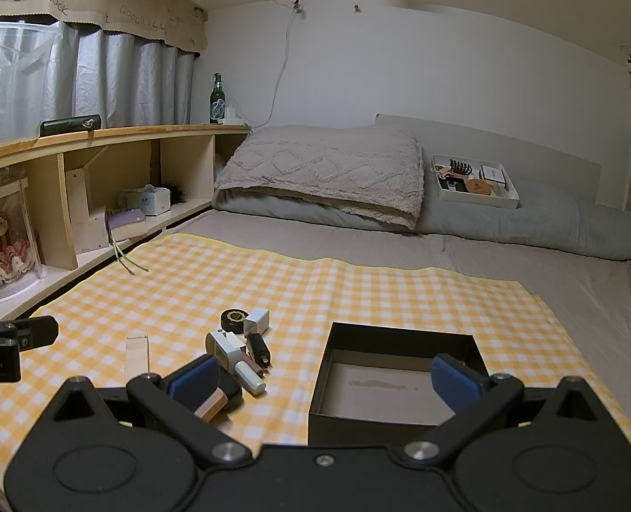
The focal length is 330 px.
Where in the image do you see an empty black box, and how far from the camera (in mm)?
(396, 375), 426 mm

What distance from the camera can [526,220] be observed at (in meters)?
1.03

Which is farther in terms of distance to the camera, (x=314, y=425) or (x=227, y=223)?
(x=227, y=223)

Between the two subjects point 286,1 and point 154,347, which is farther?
point 286,1

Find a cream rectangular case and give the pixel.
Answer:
(226, 349)

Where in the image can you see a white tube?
(250,377)

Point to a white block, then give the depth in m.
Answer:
[258, 321], 0.499 m

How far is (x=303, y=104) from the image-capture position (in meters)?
1.35

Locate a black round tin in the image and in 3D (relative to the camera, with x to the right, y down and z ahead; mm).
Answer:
(233, 318), at (-134, 101, 521)

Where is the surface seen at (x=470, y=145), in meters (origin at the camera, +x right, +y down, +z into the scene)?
(0.663, -0.491, 1.258)

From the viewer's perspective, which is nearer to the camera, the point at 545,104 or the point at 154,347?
the point at 154,347

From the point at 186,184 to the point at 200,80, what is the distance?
2.003ft

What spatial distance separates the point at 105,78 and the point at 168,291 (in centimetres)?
86.2

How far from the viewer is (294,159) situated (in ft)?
3.57

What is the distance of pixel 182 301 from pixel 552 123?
1.62 metres

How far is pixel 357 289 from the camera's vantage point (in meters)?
0.69

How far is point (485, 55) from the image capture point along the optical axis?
1.11 metres

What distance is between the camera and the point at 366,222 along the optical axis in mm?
1094

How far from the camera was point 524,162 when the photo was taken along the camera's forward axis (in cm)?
122.8

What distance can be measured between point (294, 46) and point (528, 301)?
1356mm

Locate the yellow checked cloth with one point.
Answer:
[277,287]

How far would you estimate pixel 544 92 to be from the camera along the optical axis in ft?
3.61

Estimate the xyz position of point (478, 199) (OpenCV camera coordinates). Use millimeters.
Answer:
(579, -211, 1062)
